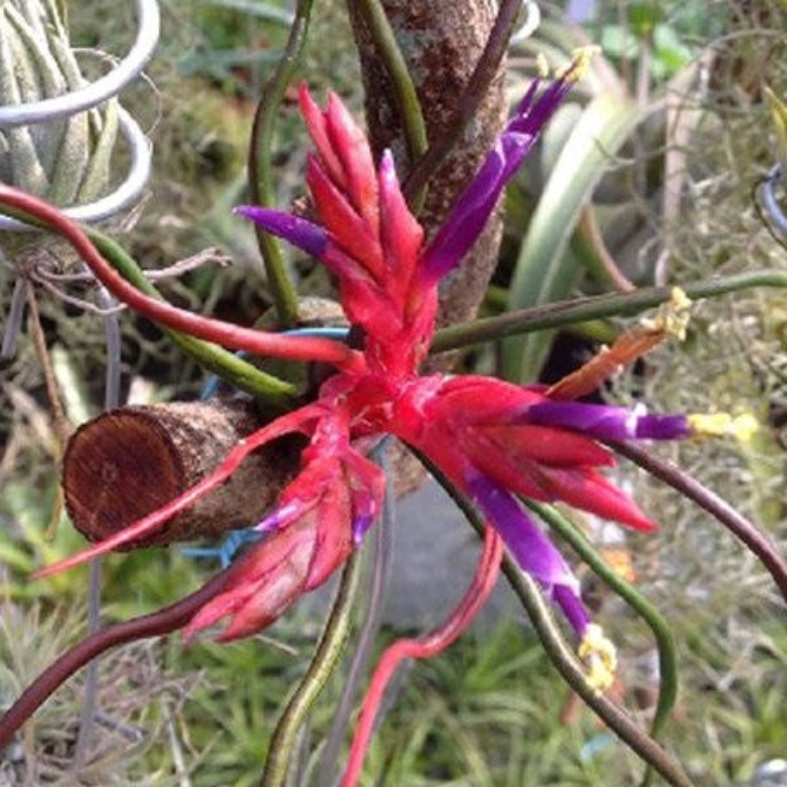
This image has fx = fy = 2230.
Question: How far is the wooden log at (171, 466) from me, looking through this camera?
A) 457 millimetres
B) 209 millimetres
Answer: A

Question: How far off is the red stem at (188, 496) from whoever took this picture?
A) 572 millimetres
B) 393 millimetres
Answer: B

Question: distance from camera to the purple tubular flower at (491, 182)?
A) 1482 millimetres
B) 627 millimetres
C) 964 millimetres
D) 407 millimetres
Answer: D

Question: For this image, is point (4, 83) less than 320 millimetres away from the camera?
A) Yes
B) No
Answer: B

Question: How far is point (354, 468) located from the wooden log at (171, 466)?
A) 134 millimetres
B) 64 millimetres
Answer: B

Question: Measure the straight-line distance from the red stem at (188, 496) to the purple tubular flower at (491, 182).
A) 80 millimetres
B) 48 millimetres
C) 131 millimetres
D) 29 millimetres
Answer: A

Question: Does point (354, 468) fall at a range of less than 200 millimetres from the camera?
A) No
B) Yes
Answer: A

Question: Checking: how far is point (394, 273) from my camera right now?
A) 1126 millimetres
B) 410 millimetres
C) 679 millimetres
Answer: B

